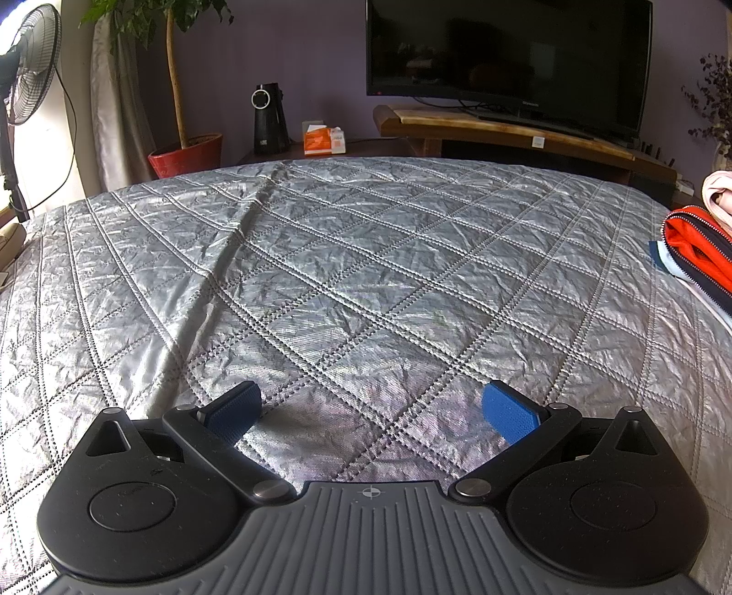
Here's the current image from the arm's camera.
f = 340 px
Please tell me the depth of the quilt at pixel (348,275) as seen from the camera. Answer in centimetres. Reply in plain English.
The depth of the quilt at pixel (348,275) is 23.5 centimetres.
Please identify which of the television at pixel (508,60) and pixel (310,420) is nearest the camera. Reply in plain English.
In this photo, of the television at pixel (508,60) and pixel (310,420), the one closer to the camera is pixel (310,420).
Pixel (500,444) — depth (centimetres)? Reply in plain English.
Measured from the camera, pixel (500,444) is 13.5 centimetres away.
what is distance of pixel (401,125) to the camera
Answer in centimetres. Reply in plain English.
From the lens, pixel (401,125) is about 82.3 centimetres away.
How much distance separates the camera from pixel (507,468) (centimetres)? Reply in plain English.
Relative to the camera, pixel (507,468) sits at a depth of 6.2 centimetres.
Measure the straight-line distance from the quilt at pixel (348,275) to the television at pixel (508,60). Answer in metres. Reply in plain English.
Between the quilt at pixel (348,275) and the television at pixel (508,60), the distance is 1.057 metres.
